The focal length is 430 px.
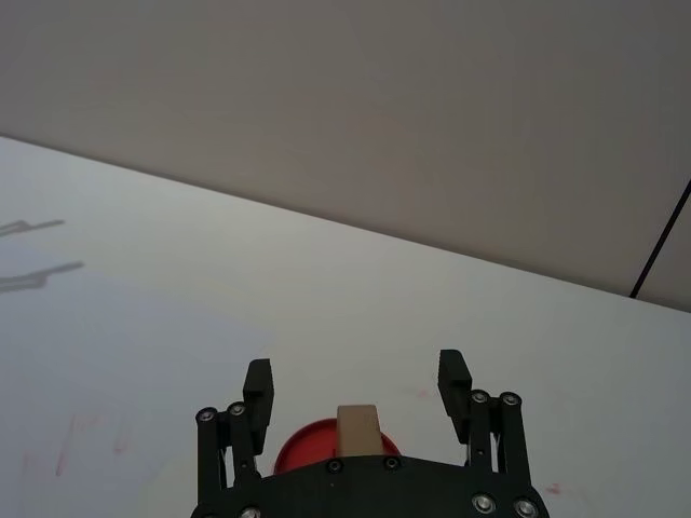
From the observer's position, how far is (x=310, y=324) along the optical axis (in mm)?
315

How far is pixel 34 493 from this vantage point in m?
0.214

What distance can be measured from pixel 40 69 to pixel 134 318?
1.383ft

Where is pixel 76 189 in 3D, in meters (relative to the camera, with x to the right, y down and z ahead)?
(-0.295, -0.076, 0.457)

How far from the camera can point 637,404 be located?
0.287m

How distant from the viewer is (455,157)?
38.7 cm

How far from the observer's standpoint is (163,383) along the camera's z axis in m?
0.266

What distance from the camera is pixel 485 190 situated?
39.2 cm

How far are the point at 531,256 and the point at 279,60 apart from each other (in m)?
0.306

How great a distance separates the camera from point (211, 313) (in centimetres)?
31.5

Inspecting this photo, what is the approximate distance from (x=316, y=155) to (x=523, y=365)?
0.275 m

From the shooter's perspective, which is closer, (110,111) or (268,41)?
(268,41)

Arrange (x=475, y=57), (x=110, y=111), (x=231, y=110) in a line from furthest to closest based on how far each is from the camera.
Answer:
(x=110, y=111) > (x=231, y=110) > (x=475, y=57)

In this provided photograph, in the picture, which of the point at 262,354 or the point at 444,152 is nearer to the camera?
the point at 262,354

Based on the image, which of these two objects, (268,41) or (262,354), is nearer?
(262,354)

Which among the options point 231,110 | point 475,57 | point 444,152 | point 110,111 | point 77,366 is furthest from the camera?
point 110,111

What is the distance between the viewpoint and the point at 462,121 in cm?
37.1

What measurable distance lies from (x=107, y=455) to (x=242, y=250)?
0.191 metres

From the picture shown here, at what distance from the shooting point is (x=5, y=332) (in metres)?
0.284

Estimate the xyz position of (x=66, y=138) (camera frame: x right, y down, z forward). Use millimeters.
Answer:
(-374, -160, 558)

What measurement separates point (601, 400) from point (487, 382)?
7.9cm

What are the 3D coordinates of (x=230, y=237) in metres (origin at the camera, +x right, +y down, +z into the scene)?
(-0.108, -0.019, 0.393)

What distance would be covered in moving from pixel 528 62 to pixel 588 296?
0.209 meters
